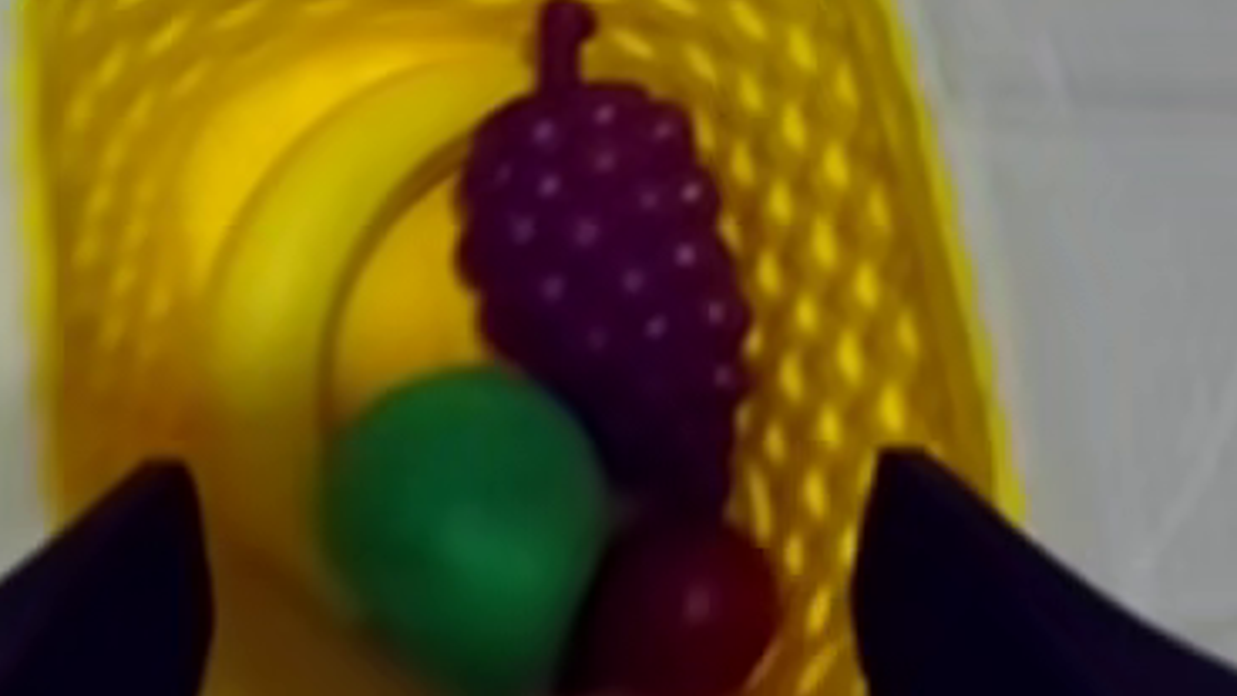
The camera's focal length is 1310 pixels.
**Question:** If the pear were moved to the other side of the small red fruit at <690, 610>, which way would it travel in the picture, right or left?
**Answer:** right

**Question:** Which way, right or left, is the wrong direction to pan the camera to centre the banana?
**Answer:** right

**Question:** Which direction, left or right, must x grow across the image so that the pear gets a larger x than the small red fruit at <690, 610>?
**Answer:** left

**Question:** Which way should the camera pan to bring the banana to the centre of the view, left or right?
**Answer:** left

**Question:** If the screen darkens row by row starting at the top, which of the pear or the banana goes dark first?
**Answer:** the banana

